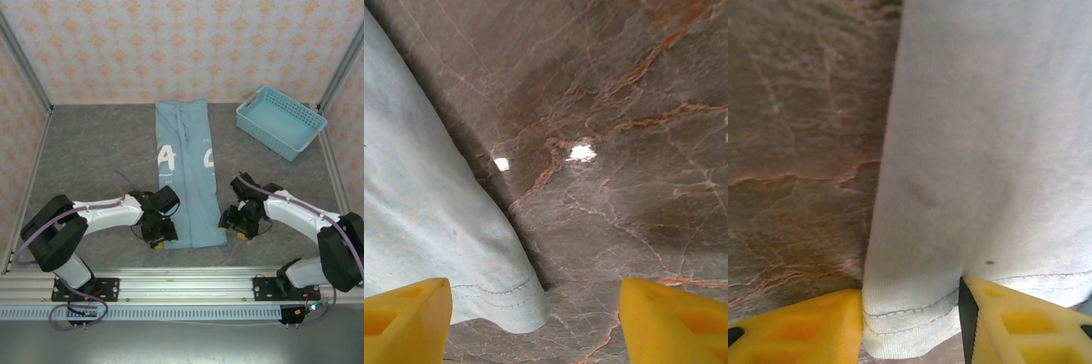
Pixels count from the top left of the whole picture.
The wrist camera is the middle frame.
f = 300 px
**What lateral correction lines the TCP up with the t-shirt at (386, 191)? No need to be exact. Answer in a sentence.**
The arm's lateral step to align the jaws with the t-shirt at (386, 191) is 2 in to the left.

**For pointing straight at the t-shirt at (386, 191), is the needed shift up or down in the camera frame? Answer in a sentence.**
For pointing at the t-shirt at (386, 191), the required shift in the wrist image is up.

**Advance the TCP 2 in along its approach direction: would it remain short of the t-shirt at (386, 191)? Answer yes or no.**
no

